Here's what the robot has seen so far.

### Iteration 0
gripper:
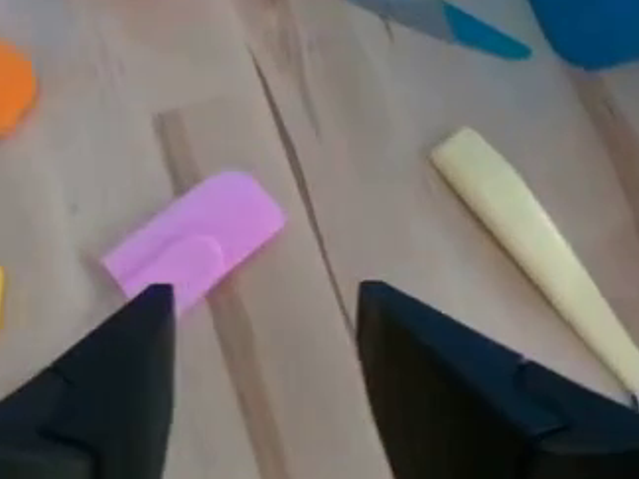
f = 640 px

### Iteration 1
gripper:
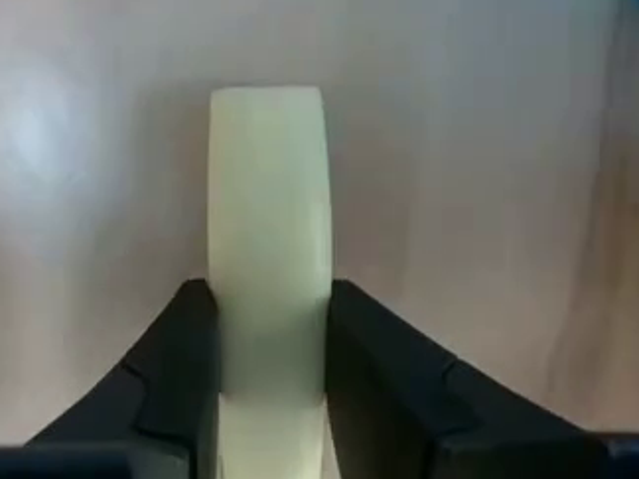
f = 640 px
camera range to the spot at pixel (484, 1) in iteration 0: 27 cm
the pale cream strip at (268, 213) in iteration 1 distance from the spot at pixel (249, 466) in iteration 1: 4 cm
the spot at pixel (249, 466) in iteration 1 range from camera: 10 cm
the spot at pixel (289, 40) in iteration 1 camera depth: 11 cm
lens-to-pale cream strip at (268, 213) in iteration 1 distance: 10 cm
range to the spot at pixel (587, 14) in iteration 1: 13 cm
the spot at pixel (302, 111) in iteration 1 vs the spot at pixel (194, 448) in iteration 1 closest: the spot at pixel (194, 448) in iteration 1
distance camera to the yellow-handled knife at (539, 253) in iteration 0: 24 cm
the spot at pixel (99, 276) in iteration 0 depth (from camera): 21 cm
